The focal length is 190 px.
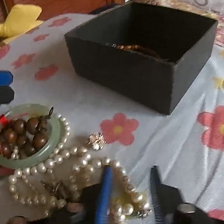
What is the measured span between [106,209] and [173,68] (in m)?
0.10

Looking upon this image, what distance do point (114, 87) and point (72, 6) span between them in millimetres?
1021

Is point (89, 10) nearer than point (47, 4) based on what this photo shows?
No

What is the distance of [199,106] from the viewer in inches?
6.77

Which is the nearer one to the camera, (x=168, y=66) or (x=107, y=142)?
(x=168, y=66)

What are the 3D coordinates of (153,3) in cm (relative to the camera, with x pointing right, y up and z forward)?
(24.9, 69.7, 105.4)

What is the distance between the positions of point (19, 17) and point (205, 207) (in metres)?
0.73

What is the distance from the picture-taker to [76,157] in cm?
15.1

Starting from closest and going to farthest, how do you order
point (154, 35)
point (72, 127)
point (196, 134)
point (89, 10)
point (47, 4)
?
point (196, 134) → point (72, 127) → point (154, 35) → point (47, 4) → point (89, 10)

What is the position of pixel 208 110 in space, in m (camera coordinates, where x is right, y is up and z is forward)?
(0.093, 0.002, 0.167)

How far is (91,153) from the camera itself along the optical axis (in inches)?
6.05

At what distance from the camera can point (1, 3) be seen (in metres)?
0.66

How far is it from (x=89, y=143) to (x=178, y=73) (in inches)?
3.57

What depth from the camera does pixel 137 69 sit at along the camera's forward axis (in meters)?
0.15

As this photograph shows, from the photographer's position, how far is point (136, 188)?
0.421 feet

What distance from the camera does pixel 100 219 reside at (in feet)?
0.24

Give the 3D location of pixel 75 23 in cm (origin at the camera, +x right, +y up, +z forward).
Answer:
(-7.8, 18.4, 36.1)

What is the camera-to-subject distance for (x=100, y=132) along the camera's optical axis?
167 millimetres

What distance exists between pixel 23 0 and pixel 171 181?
96.3 centimetres

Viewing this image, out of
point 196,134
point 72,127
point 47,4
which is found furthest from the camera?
point 47,4

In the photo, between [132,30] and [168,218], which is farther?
[132,30]

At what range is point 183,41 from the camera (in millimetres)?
229

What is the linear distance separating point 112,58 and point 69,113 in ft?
0.22
